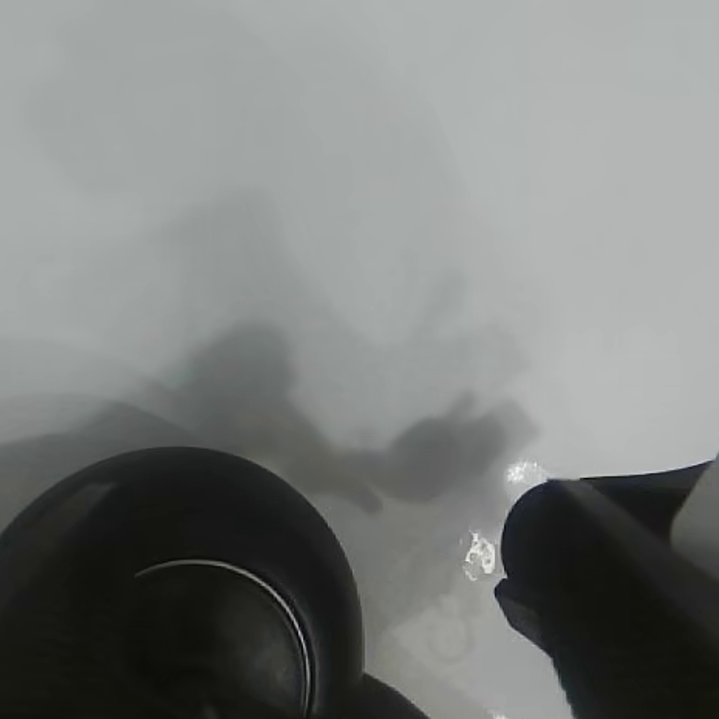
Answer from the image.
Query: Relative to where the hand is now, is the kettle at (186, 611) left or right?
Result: left
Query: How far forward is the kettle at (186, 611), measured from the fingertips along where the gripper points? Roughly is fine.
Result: 92 mm
